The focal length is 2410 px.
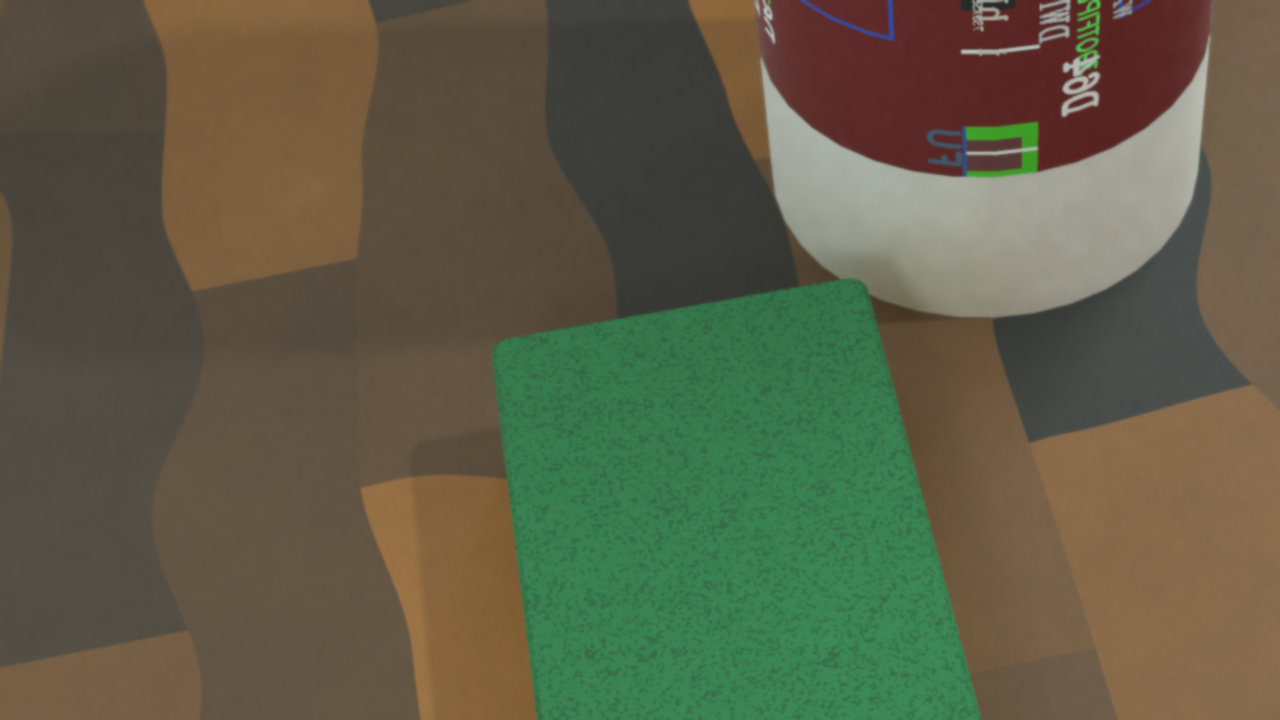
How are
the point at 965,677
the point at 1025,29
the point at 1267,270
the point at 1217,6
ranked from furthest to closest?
the point at 1217,6 > the point at 1267,270 > the point at 1025,29 > the point at 965,677

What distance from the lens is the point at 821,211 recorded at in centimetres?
47.7

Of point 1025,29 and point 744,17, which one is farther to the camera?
point 744,17

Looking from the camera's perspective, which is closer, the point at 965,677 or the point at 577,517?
the point at 965,677

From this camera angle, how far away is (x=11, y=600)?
1.508 feet

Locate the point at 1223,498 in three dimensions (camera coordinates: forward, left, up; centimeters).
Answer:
(44.3, -10.7, -2.5)

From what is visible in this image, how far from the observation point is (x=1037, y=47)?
421 millimetres

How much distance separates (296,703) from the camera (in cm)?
43.7

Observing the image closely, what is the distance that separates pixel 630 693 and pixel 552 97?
0.177m

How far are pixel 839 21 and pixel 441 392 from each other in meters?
0.112

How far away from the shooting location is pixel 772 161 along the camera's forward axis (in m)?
0.496

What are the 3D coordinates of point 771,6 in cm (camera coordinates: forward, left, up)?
(44.9, -2.4, 6.6)

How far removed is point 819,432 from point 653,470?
0.030 metres

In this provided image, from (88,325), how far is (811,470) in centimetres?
16.9

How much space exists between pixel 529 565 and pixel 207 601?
7.5 cm

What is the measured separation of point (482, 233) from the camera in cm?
50.7

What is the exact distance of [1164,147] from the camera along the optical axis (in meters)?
0.459

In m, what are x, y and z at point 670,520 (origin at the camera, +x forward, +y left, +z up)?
(0.417, -0.005, -0.028)

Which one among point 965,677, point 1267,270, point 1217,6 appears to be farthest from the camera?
point 1217,6

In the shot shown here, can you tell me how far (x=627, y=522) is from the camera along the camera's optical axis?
1.371ft

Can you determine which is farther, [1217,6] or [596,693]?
[1217,6]

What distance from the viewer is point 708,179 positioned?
509 mm

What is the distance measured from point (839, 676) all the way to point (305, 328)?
0.155 metres
